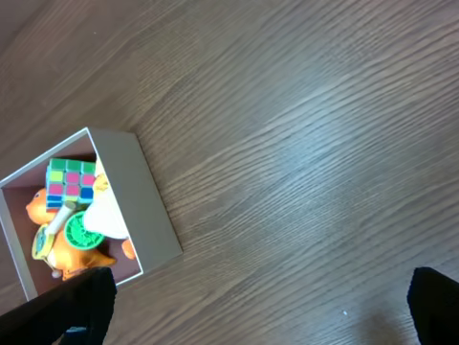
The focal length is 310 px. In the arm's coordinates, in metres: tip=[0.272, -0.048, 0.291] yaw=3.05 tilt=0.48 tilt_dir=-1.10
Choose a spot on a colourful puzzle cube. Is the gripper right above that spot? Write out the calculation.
Colourful puzzle cube: at (70, 175)
Spot straight below the gripper: (323, 193)
Gap right in the picture ≈ -0.332 m
Gap up in the picture ≈ 0.018 m
Picture right, in the arm's axes = (cos(yaw), sin(yaw)) = (cos(3.05), sin(3.05)) = (-0.996, 0.091)
Picture up, in the arm's axes = (-sin(yaw), cos(yaw)) = (-0.091, -0.996)
Move = gap right * picture right + gap up * picture up = -0.332 * (-0.996, 0.091) + 0.018 * (-0.091, -0.996) = (0.329, -0.048) m
Target = tip + move = (0.272, -0.048) + (0.329, -0.048) = (0.601, -0.096) m
Length of the move = sqrt(0.329^2 + (-0.048)^2) = 0.332 m
Lined up (within 0.02 m)? 0.332 >= 0.02, so no
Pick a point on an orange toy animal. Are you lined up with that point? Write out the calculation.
Orange toy animal: at (67, 259)
Spot straight below the gripper: (323, 193)
Gap right in the picture ≈ -0.341 m
Gap up in the picture ≈ -0.098 m
Picture right, in the arm's axes = (cos(yaw), sin(yaw)) = (cos(3.05), sin(3.05)) = (-0.996, 0.091)
Picture up, in the arm's axes = (-sin(yaw), cos(yaw)) = (-0.091, -0.996)
Move = gap right * picture right + gap up * picture up = -0.341 * (-0.996, 0.091) + (-0.098) * (-0.091, -0.996) = (0.349, 0.067) m
Target = tip + move = (0.272, -0.048) + (0.349, 0.067) = (0.621, 0.019) m
Length of the move = sqrt(0.349^2 + 0.067^2) = 0.355 m
Lined up (within 0.02 m)? 0.355 >= 0.02, so no
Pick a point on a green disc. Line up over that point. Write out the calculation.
Green disc: at (84, 240)
Spot straight below the gripper: (323, 193)
Gap right in the picture ≈ -0.311 m
Gap up in the picture ≈ -0.069 m
Picture right, in the arm's axes = (cos(yaw), sin(yaw)) = (cos(3.05), sin(3.05)) = (-0.996, 0.091)
Picture up, in the arm's axes = (-sin(yaw), cos(yaw)) = (-0.091, -0.996)
Move = gap right * picture right + gap up * picture up = -0.311 * (-0.996, 0.091) + (-0.069) * (-0.091, -0.996) = (0.316, 0.040) m
Target = tip + move = (0.272, -0.048) + (0.316, 0.040) = (0.588, -0.008) m
Length of the move = sqrt(0.316^2 + 0.040^2) = 0.319 m
Already lined up (within 0.02 m)? 0.319 >= 0.02, so no
